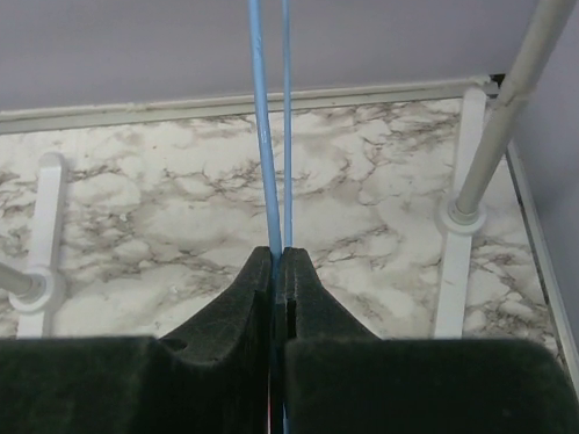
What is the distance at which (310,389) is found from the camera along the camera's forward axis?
0.033 m

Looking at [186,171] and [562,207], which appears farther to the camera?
[186,171]

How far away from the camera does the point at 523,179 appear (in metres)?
0.598

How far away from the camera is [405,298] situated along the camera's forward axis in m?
0.541

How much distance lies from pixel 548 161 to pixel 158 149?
1.694ft

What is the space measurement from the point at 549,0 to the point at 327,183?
368mm

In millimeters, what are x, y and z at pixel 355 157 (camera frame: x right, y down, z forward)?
(90, -81, 614)

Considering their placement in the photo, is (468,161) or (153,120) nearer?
(468,161)

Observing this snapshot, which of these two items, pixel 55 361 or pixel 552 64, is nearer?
pixel 55 361

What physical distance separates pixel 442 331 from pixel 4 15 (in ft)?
2.025

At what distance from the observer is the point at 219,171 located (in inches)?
24.35

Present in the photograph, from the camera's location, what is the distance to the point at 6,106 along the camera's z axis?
2.209ft

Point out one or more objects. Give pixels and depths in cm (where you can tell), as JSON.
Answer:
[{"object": "marbled worktop", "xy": [368, 196], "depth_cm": 59.2}, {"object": "white post", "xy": [513, 80], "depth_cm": 32.2}, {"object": "blue wire hanger", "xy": [259, 92]}]

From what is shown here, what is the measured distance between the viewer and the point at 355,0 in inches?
20.35

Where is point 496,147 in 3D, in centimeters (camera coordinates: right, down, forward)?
(18.5, -6.2, 40.0)

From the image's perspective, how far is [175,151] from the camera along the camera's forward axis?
24.99 inches

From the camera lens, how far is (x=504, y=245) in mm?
556
